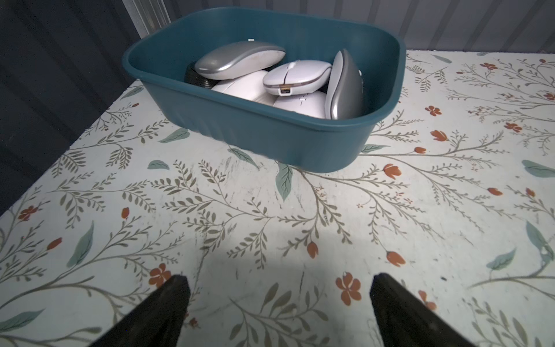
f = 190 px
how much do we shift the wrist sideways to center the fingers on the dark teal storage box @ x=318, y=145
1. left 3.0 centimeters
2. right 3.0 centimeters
2
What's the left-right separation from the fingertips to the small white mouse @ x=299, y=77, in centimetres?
right 1.9 centimeters
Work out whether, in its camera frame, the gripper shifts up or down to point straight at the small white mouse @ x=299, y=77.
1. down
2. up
2
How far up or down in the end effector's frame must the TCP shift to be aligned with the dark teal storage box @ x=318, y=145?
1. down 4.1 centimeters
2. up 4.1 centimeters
2
